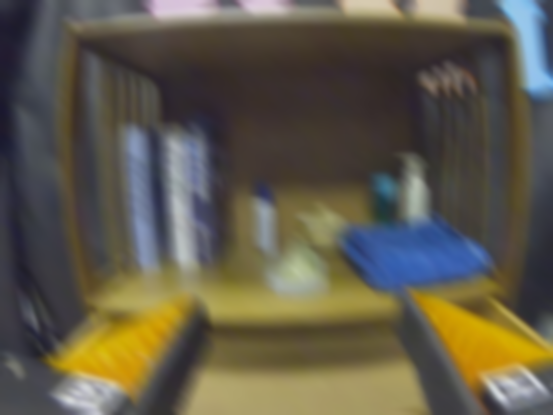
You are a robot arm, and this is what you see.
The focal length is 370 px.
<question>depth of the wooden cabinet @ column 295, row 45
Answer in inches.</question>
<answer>18.6 in</answer>
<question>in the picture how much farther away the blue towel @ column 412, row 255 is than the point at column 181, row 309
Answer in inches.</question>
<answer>12.1 in</answer>
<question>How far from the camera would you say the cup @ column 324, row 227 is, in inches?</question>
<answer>24.3 in</answer>
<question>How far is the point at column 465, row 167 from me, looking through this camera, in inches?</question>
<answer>20.6 in</answer>
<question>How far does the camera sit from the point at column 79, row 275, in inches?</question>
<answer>15.6 in</answer>
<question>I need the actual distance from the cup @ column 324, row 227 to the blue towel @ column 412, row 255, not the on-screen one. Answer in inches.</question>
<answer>7.7 in</answer>
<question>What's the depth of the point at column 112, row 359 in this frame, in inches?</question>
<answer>3.9 in</answer>
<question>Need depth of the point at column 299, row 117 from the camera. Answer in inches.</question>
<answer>27.6 in</answer>
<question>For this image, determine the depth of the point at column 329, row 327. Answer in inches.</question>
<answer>15.9 in</answer>
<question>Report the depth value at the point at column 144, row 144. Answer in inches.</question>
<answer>20.8 in</answer>
